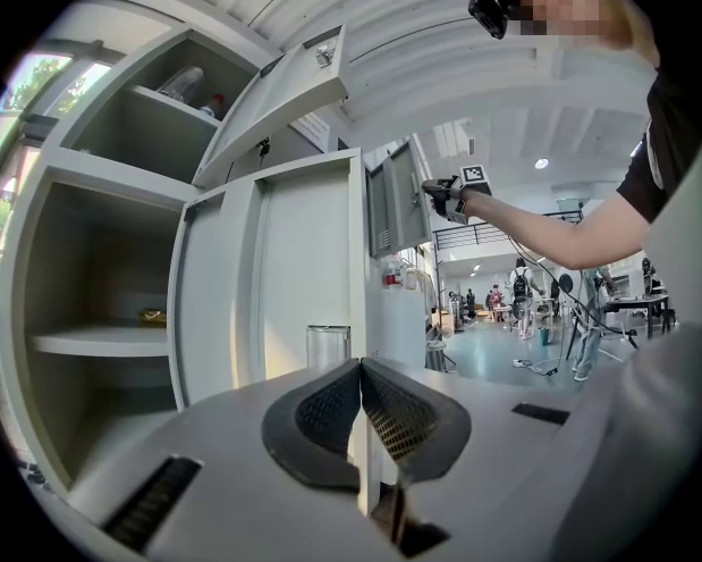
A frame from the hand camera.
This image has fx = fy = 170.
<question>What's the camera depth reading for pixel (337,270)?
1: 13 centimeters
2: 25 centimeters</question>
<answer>1</answer>
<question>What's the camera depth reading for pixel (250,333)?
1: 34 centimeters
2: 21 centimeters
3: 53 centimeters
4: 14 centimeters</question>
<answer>4</answer>
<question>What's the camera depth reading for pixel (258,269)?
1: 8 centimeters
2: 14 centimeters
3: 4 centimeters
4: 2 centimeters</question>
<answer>2</answer>
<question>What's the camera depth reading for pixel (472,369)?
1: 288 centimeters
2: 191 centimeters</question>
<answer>2</answer>
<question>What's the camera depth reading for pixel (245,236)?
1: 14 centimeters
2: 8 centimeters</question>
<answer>1</answer>
